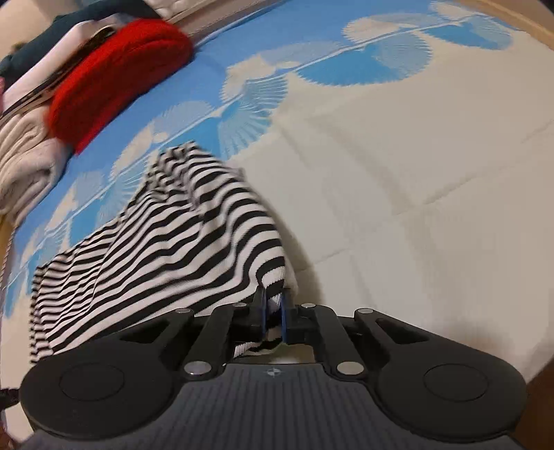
> How much distance separates the camera from the point at 182,35?
61.5 centimeters.
> Can you measure the point at 280,150 to the point at 182,35?
69.8 centimeters.
> The point at 266,120 is how far from the camera?
34.5 centimeters.
> Using depth, how far is the point at 319,89 from the point at 434,127?
18.1 centimeters.
> Work out how far the point at 434,127 is from the camera's viewpoint.
23.6 centimeters.
> 200 centimeters — is the point at 94,144 closer than that to the camera? True or false?
True.
> I'm checking: the point at 319,89 further than 80 centimeters from the camera? True or false?
False.
